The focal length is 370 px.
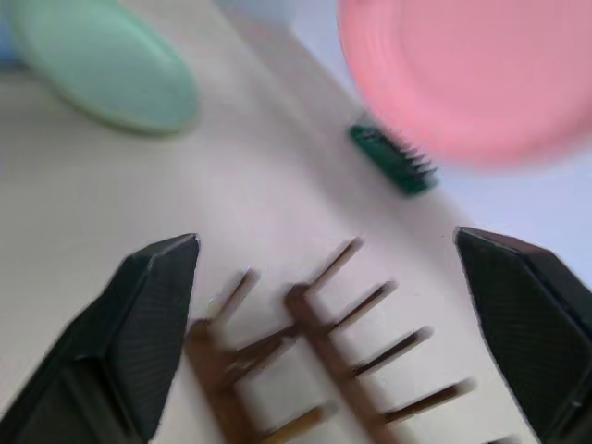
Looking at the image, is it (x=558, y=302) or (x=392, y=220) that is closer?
(x=558, y=302)

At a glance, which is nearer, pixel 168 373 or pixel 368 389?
pixel 168 373

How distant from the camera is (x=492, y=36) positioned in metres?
0.290

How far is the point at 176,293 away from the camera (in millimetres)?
84

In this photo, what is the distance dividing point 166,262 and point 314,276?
0.266 m

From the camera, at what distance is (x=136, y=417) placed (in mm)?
65

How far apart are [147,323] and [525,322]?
74mm

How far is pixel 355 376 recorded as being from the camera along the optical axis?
278 millimetres

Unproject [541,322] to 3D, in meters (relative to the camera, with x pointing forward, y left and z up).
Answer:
(0.067, -0.047, -0.019)

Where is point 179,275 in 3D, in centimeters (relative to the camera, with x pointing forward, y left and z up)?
(8.8, 2.7, -1.3)

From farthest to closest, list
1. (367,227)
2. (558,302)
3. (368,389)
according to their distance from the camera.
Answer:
(367,227), (368,389), (558,302)

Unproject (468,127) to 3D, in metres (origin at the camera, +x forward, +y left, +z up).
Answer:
(0.315, -0.154, 0.081)

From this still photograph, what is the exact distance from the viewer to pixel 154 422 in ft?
0.235

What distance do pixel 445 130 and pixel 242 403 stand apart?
27.3 cm

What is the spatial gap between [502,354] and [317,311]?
8.74 inches

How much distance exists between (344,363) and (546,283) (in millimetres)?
234

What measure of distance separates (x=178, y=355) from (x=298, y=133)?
45.7 cm

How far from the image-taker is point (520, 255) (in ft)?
0.243

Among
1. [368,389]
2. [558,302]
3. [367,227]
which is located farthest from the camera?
[367,227]

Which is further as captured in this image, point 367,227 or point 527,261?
point 367,227

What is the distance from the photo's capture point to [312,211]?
40.8cm

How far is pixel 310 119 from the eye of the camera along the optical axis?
566 millimetres

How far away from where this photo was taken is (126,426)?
6.4 cm
